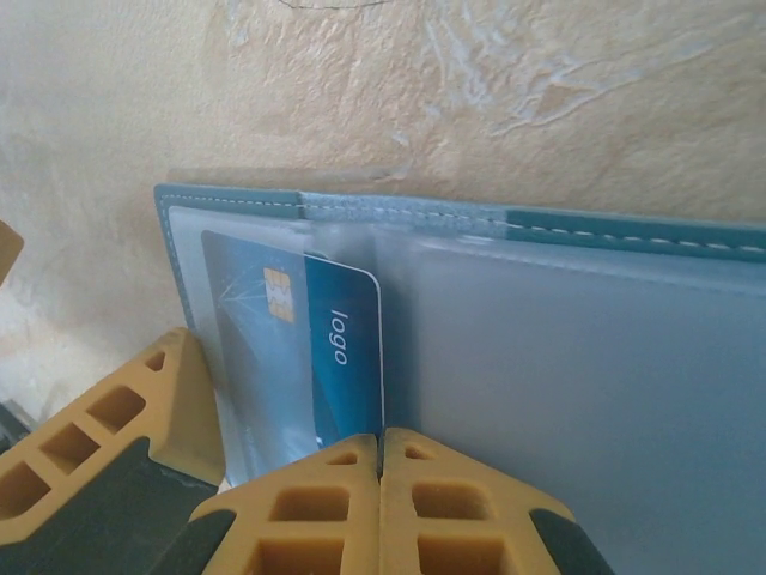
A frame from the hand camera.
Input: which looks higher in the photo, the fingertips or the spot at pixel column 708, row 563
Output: The fingertips.
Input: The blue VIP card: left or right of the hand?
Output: Left.
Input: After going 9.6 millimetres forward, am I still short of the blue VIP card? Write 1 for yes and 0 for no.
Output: 1
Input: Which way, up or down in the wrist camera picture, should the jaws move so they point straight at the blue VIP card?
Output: Up.
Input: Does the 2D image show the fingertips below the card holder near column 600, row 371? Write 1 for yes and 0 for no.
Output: 1.
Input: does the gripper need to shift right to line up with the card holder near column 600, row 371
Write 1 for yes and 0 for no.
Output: 1
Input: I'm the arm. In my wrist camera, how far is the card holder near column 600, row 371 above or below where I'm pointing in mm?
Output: Up by 29 millimetres.
